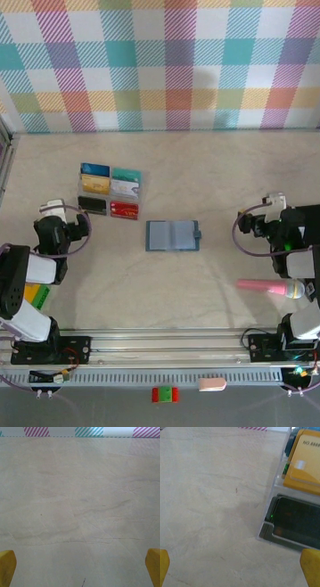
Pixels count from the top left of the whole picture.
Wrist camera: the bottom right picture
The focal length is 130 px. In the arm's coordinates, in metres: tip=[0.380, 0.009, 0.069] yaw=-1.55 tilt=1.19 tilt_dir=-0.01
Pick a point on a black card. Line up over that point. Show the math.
Black card: pixel (308, 523)
Spot straight below the gripper: (230, 576)
Offset right in the picture ≈ 0.076 m
Offset up in the picture ≈ 0.038 m
Picture right, in the arm's axes = (cos(yaw), sin(yaw)) = (cos(-1.55), sin(-1.55)) = (0.021, -1.000)
Picture up, in the arm's axes = (-sin(yaw), cos(yaw)) = (1.000, 0.021)
Move = offset right * picture right + offset up * picture up = 0.076 * (0.021, -1.000) + 0.038 * (1.000, 0.021) = (0.040, -0.075) m
Target = tip + move = (0.380, 0.009) + (0.040, -0.075) = (0.420, -0.066) m
Distance to move = sqrt(0.040^2 + (-0.075)^2) = 0.085 m
Lined up before moving (within 0.02 m)? 0.085 >= 0.02, so no
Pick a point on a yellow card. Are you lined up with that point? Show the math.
Yellow card: pixel (314, 463)
Spot straight below the gripper: (230, 576)
Offset right in the picture ≈ 0.081 m
Offset up in the picture ≈ 0.084 m
Picture right, in the arm's axes = (cos(yaw), sin(yaw)) = (cos(-1.55), sin(-1.55)) = (0.021, -1.000)
Picture up, in the arm's axes = (-sin(yaw), cos(yaw)) = (1.000, 0.021)
Move = offset right * picture right + offset up * picture up = 0.081 * (0.021, -1.000) + 0.084 * (1.000, 0.021) = (0.086, -0.079) m
Target = tip + move = (0.380, 0.009) + (0.086, -0.079) = (0.466, -0.070) m
Distance to move = sqrt(0.086^2 + (-0.079)^2) = 0.117 m
Lined up (within 0.02 m)? 0.117 >= 0.02, so no
